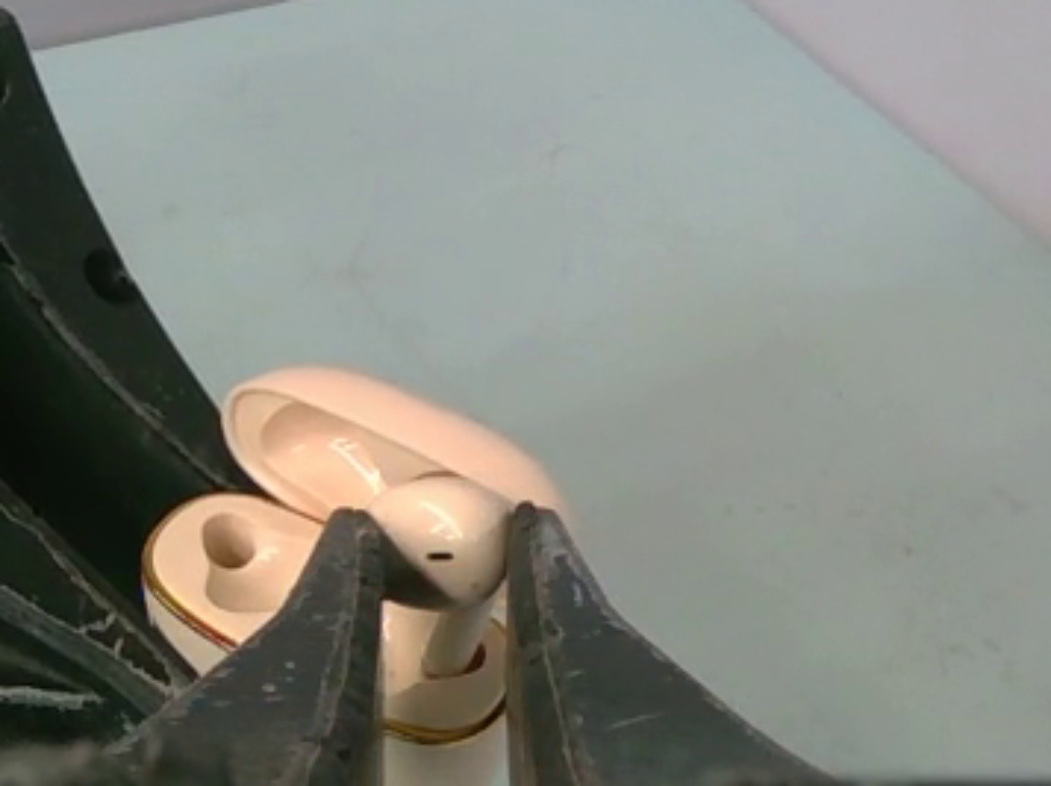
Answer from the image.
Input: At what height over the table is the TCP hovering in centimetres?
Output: approximately 32.9 centimetres
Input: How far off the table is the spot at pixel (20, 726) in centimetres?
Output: approximately 28.8 centimetres
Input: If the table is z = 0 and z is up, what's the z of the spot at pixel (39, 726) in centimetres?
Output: approximately 28.9 centimetres
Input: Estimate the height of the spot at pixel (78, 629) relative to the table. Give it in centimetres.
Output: approximately 30.6 centimetres
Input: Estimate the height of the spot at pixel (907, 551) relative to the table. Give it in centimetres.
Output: approximately 0.0 centimetres
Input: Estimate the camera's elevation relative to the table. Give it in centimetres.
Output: approximately 45.0 centimetres
